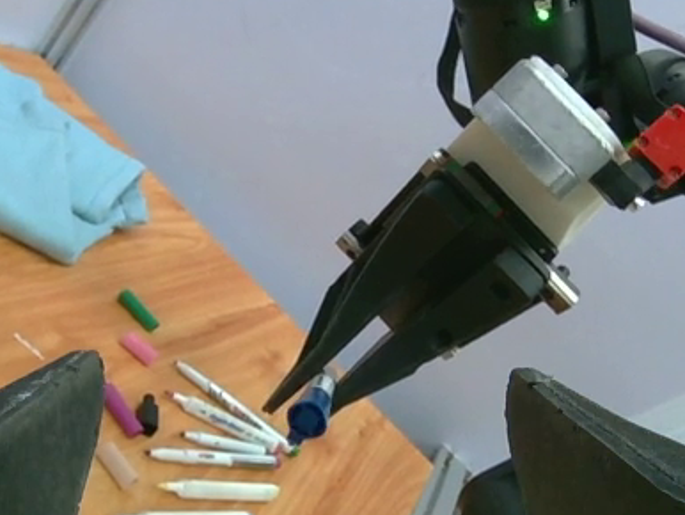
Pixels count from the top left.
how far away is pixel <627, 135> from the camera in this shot 327 mm.
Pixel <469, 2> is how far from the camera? 305 mm.
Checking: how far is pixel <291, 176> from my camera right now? 859 mm.
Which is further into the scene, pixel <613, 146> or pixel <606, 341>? Pixel <606, 341>.
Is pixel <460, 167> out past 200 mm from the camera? Yes.
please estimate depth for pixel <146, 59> 903 mm.
